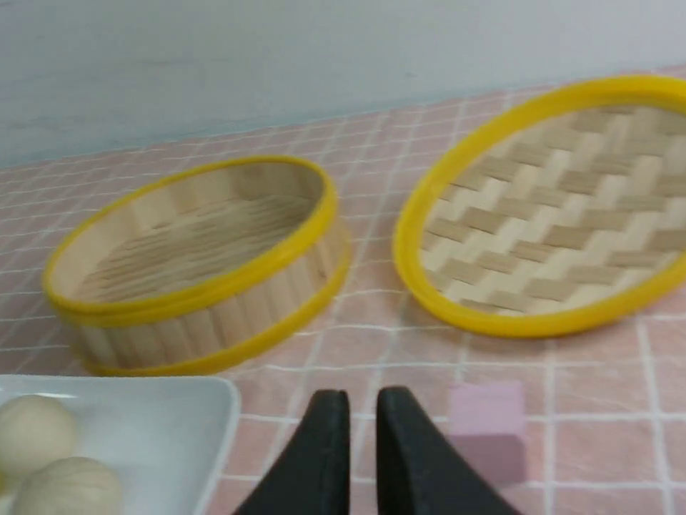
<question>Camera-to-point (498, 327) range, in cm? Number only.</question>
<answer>38.1</answer>
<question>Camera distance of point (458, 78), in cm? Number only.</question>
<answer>75.8</answer>
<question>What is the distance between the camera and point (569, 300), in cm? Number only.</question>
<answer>38.3</answer>
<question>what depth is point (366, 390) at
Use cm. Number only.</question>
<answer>37.3</answer>
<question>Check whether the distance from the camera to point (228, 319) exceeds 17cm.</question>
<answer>Yes</answer>
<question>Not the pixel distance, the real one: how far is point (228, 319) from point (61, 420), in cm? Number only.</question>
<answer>11.2</answer>
